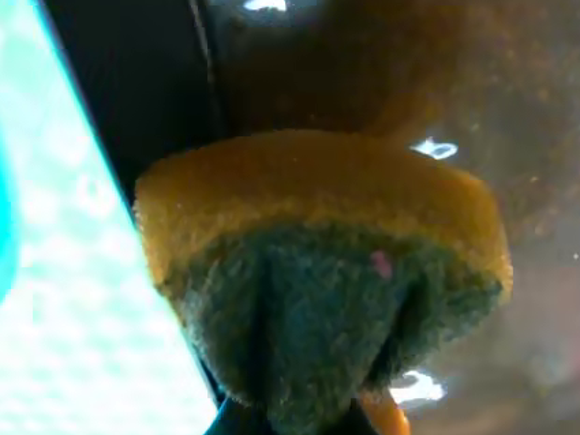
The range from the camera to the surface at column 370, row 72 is 3.6 inches.
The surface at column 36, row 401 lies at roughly 7.7 inches from the camera.
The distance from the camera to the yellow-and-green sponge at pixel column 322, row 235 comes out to 2.3 inches.
